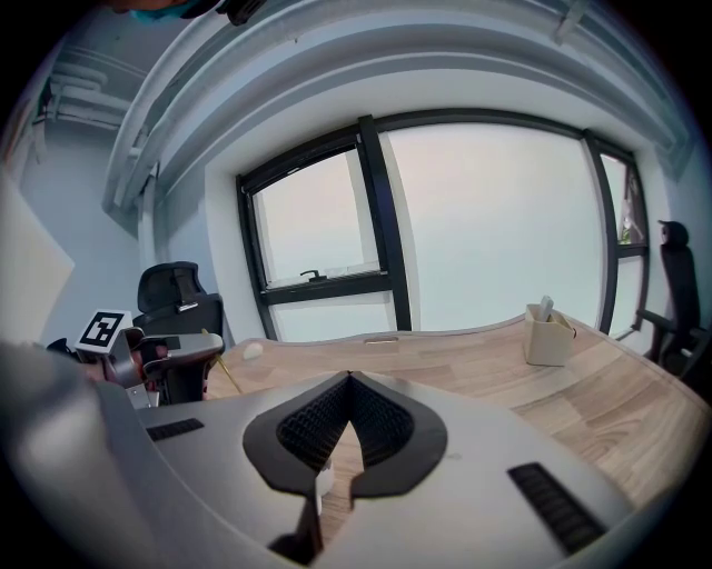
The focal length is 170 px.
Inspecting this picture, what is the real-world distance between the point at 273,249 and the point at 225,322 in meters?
0.52

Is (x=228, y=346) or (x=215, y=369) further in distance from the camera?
(x=228, y=346)

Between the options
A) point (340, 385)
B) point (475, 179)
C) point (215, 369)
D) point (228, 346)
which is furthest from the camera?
point (228, 346)

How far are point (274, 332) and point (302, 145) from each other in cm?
118.3

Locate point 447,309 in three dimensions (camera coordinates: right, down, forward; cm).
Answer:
(49.1, 12.4, 83.2)

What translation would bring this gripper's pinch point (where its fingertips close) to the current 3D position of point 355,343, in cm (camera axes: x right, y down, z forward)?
(0.5, 14.0, 44.0)

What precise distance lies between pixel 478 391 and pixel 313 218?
3.270ft

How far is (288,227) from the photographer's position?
94.2cm

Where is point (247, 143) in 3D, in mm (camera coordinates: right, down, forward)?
(-571, -752, 634)

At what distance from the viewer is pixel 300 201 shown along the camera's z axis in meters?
0.89

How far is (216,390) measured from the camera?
350 mm

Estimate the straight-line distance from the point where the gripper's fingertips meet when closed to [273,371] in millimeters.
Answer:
456

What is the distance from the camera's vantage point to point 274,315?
1.05 m

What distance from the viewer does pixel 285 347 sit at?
23.28 inches

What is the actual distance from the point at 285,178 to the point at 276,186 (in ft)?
0.26

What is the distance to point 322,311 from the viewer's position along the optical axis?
0.98 metres

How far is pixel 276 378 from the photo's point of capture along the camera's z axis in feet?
1.33

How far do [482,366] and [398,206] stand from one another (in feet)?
2.43

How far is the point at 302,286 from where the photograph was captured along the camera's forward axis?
942mm

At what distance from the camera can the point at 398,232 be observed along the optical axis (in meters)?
0.72

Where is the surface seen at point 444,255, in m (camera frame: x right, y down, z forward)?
(0.445, -0.158, 0.784)

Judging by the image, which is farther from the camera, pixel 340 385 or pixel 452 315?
pixel 452 315

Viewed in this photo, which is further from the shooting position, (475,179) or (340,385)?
(475,179)

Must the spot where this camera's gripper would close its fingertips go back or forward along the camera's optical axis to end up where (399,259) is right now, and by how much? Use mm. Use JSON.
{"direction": "forward", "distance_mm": 640}

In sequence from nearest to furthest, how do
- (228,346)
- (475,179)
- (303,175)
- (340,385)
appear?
(340,385)
(475,179)
(228,346)
(303,175)

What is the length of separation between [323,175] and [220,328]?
0.99m

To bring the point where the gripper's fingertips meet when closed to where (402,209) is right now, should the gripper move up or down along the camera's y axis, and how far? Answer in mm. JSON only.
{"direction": "up", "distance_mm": 437}
